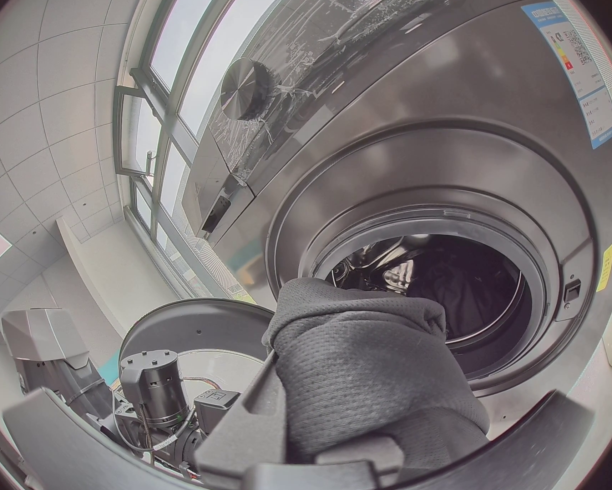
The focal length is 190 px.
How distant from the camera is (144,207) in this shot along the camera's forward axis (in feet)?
8.422

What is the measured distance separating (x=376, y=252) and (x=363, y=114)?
445 mm

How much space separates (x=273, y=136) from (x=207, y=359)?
1.110ft

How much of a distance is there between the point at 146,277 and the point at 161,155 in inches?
95.08

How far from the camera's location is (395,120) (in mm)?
110

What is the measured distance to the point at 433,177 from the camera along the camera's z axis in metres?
0.123

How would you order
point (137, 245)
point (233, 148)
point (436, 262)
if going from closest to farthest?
point (233, 148) < point (436, 262) < point (137, 245)

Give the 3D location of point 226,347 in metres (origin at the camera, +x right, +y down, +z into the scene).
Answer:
(-0.131, 0.172, 0.269)

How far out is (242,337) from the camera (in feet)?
0.906

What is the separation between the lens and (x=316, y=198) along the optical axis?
0.603ft

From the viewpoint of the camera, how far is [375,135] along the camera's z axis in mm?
123

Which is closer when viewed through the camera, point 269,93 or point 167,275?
point 269,93

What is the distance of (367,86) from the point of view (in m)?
0.102

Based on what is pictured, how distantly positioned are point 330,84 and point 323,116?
0.083ft

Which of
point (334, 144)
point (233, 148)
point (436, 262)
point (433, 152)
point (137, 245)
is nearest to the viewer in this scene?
point (433, 152)

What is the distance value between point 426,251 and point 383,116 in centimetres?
41.0

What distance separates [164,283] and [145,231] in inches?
44.43

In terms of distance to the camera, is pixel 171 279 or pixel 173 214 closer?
pixel 173 214

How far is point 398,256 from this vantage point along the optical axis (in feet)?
1.586

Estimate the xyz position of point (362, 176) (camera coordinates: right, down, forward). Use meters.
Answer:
(0.049, -0.058, 0.151)

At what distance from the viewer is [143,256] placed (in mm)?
2802

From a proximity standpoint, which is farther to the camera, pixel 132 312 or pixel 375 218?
pixel 132 312

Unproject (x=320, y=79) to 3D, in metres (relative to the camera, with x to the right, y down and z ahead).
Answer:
(0.012, -0.122, 0.109)
